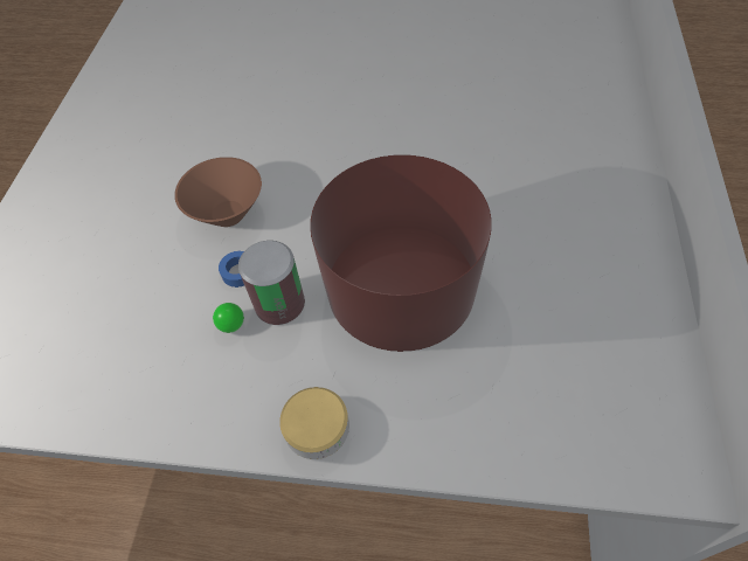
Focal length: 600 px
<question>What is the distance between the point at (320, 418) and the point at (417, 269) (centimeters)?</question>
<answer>Around 27.9 cm</answer>
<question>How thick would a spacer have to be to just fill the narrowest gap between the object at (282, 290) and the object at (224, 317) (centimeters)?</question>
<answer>Around 1.6 cm</answer>
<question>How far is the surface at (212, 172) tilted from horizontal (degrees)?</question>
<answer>Around 58°</answer>
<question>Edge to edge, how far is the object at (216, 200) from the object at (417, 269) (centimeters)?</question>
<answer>Around 13.6 cm</answer>
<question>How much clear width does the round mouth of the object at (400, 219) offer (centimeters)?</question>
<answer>Around 22.8 cm</answer>
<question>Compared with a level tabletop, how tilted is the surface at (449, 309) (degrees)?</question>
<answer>Around 88°</answer>
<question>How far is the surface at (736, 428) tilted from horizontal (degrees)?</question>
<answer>Around 90°</answer>
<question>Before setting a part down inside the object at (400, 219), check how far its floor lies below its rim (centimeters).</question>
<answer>Around 15.0 cm</answer>
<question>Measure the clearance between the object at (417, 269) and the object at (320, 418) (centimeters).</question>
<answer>Around 9.1 cm</answer>
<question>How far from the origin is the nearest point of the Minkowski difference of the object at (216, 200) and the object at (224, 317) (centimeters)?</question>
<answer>Around 12.9 cm</answer>
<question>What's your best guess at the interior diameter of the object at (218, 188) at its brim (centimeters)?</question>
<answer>Around 12.7 cm</answer>
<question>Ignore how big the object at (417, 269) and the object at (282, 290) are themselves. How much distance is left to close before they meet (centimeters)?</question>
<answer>Around 3.0 cm</answer>
